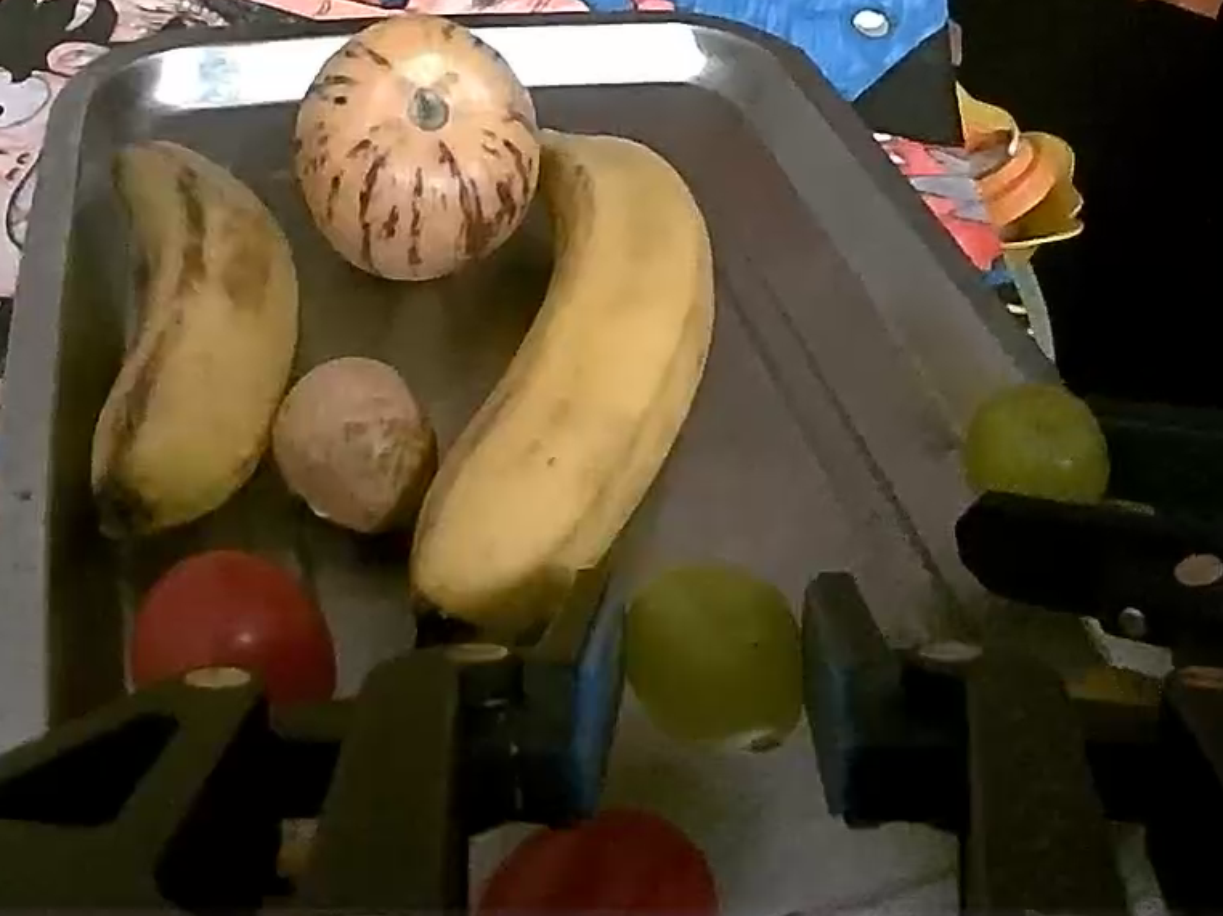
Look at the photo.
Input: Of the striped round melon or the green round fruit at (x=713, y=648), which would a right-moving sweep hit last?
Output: The green round fruit
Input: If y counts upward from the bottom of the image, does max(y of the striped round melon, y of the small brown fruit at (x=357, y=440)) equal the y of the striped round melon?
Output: Yes
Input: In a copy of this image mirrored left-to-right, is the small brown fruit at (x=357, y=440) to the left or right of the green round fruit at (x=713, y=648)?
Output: Right
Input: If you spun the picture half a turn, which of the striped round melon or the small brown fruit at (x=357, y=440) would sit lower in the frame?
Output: The striped round melon
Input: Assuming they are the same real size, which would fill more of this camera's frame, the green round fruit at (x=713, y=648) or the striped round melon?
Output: The green round fruit
